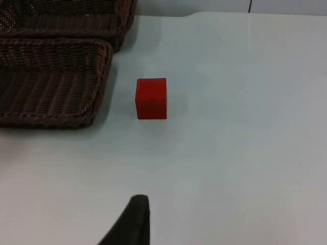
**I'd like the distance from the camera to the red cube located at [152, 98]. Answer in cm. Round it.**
I'd say 48 cm.

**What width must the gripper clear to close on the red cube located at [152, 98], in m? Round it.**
About 0.05 m.

